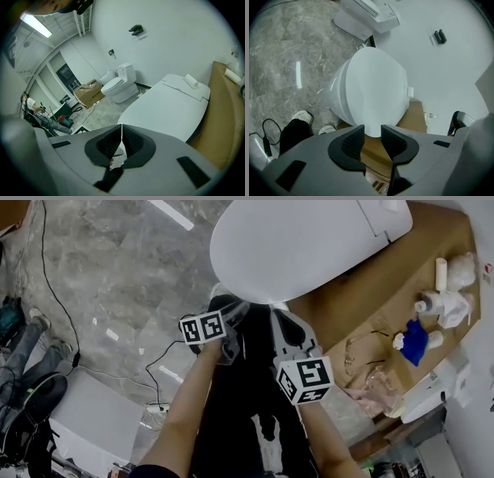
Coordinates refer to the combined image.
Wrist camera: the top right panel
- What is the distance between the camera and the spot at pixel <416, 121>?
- 36.3 cm.
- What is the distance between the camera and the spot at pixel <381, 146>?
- 26.5 cm.
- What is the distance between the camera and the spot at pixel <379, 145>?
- 27.2 cm.
